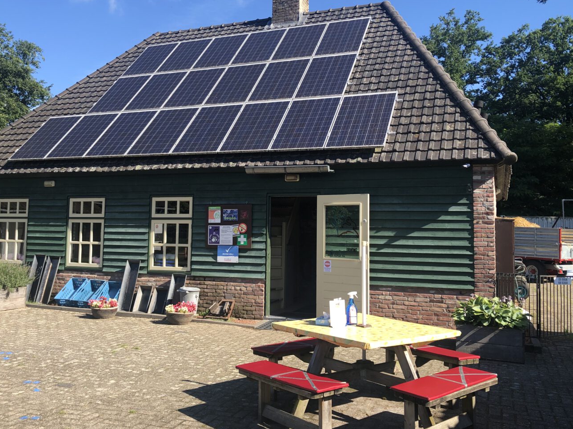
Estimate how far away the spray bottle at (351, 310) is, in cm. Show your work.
Opposite edges: (351, 291), (351, 325)
Actual size ≈ 36.8 cm
Size in pixels = 325 - 291 = 34 px
Focal length ≈ 510 px
Depth = focal length * actual size / size in pixels = 510 * 36.8 / 34 = 552.0 cm
